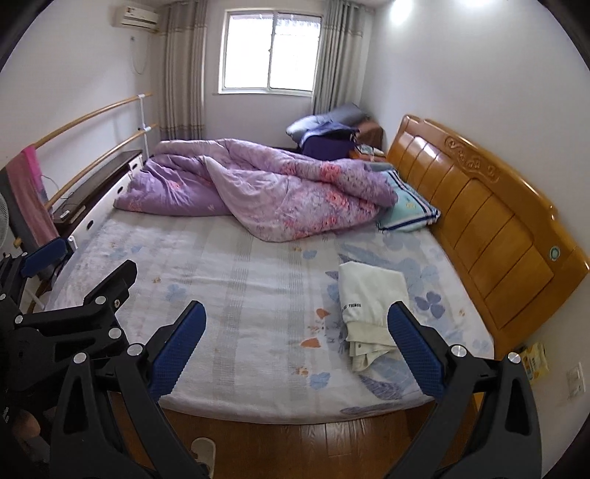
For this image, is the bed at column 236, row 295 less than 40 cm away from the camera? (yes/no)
no
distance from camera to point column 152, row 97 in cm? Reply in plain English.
The range from the camera to point column 152, row 97 is 247.1 cm.
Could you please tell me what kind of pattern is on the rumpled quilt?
A floral pattern
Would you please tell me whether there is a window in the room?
Yes, there is.
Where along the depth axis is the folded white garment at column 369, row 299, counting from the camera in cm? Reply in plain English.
Seen from the camera, the folded white garment at column 369, row 299 lies at a depth of 71.3 cm.
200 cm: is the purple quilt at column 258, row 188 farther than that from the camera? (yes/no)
no
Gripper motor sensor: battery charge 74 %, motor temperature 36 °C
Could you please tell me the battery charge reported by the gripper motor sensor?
74 %
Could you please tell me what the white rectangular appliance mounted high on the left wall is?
An air conditioner
